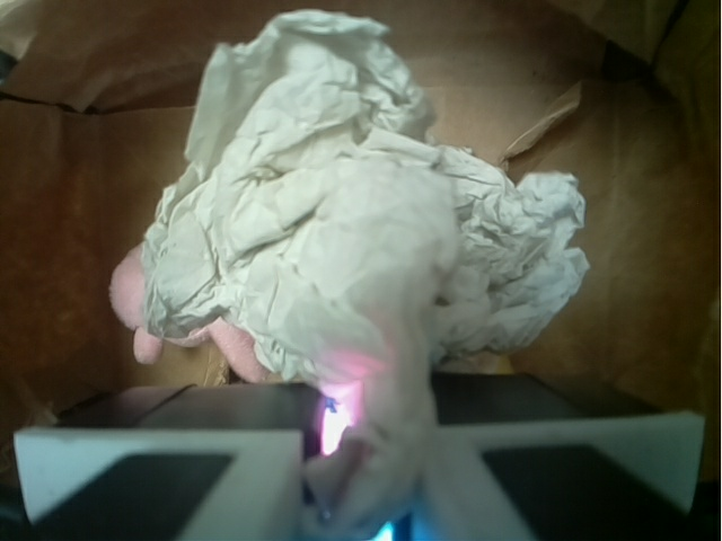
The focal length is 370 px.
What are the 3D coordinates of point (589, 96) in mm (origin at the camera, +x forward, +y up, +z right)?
(135, 69, 95)

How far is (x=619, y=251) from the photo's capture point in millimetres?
138

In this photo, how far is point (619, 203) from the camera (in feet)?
0.450

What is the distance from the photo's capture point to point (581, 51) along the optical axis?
121 millimetres

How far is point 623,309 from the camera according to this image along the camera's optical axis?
139 millimetres

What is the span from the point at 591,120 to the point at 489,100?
40 mm

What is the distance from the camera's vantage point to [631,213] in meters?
0.135

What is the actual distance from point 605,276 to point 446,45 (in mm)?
109

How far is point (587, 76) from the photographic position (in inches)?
5.20

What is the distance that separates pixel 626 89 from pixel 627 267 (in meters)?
0.067

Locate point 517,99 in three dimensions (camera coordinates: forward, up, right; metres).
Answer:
(0.143, 0.070, 0.069)

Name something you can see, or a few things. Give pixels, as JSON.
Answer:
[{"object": "white paper", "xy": [337, 260]}]

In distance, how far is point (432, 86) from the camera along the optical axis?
0.148 metres

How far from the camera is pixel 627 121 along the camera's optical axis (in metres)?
0.132
